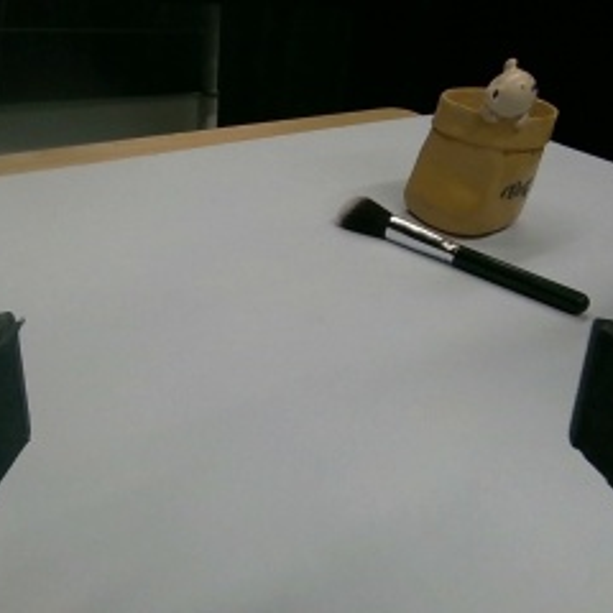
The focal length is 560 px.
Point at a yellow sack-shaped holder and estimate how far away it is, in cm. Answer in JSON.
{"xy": [478, 162], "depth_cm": 33.6}
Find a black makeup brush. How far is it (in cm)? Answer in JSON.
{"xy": [369, 220], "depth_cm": 35.2}
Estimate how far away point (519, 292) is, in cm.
31.2
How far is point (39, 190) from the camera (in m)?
0.382
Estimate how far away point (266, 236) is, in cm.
34.9
